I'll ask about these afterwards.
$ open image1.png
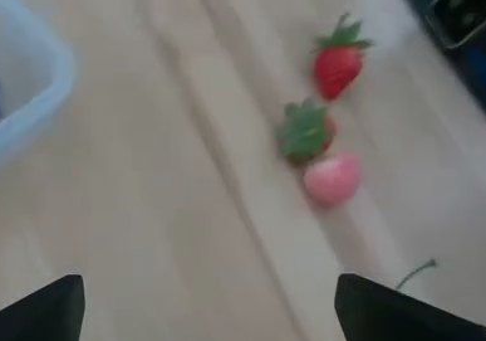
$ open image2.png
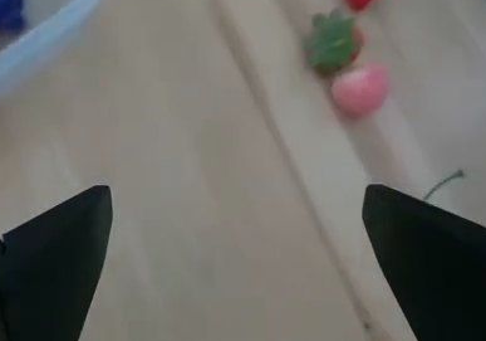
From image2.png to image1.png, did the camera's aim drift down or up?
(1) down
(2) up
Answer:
(2) up
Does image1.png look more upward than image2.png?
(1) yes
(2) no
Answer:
(1) yes
